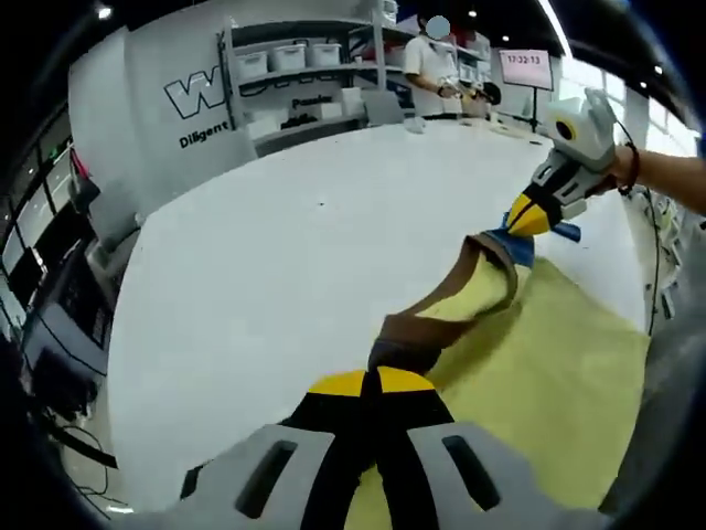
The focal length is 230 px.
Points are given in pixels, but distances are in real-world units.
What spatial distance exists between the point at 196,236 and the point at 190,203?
0.923ft

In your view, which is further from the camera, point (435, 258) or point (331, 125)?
point (331, 125)

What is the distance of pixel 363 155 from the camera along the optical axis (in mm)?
655

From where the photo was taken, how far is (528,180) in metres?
0.48

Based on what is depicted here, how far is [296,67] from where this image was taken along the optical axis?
144.2cm

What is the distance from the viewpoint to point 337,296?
260 mm

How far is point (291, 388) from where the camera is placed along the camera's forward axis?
0.18 m

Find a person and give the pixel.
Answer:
(432, 55)

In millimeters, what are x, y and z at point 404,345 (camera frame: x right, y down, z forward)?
(27, 46, 127)

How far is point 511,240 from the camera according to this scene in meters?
0.21

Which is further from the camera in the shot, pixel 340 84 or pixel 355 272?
pixel 340 84

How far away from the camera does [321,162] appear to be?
64.0 centimetres

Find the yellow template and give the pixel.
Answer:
[574, 375]

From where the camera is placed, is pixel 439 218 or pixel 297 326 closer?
pixel 297 326

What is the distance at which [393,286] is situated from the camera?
263mm

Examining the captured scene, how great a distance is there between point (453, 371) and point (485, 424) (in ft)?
0.19

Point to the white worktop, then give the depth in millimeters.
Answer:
[298,243], 341 millimeters

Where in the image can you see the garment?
(463, 304)

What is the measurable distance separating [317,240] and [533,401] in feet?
1.11

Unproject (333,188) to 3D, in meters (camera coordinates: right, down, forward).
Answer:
(-0.052, -0.163, 0.478)

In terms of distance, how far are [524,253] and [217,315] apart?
0.36 metres
